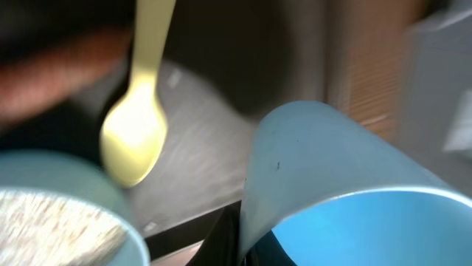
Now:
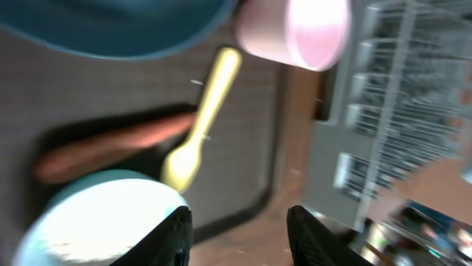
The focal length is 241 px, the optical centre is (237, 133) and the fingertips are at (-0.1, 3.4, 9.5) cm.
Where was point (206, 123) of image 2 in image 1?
[159, 44]
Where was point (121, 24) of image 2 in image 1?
out of view
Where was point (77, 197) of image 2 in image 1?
out of view
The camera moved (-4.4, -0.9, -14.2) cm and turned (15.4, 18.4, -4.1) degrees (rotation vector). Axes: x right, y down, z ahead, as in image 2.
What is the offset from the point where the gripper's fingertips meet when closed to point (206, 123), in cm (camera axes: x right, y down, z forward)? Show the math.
In image 1: (159, 44)
Lens distortion: small
Corrected for the turn = (159, 44) rotated by (-15.4, -18.4, 4.1) degrees = (75, 96)
Parallax in x = 75 − 206 = -131 px
Pixels from centre = 75 − 237 = -162 px
Depth = (focal length × move right − pixels from centre × move ahead) / parallax = (241 × (-4.4) − (-162) × (-14.2)) / (-131) = (-1060.4 − 2300.4) / (-131) = -3360.8 / (-131) = 25.7 cm
Right of the camera = (x − centre x) × depth / focal length = (206 − 237) × 25.7 / 241 = -3.3 cm
Down from the camera = (y − centre y) × depth / focal length = (123 − 133) × 25.7 / 241 = -1.1 cm
Offset = (right, down, depth) − fingertips = (-3.3, -1.1, 25.7) − (-0.1, 3.4, 9.5) = (-3.2, -4.5, 16.2) cm
If I closed now, would that point be between the fingertips? no
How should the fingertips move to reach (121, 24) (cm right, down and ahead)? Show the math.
In image 1: out of view, so can't triangulate
Depth ≈ 18.0 cm
Right of the camera ≈ -8.8 cm
Down from the camera ≈ -8.3 cm
Offset = (right, down, depth) − fingertips = (-8.8, -8.3, 18.0) − (-0.1, 3.4, 9.5) = (-8.7, -11.7, 8.5) cm
If I closed now, would that point be between the fingertips? no
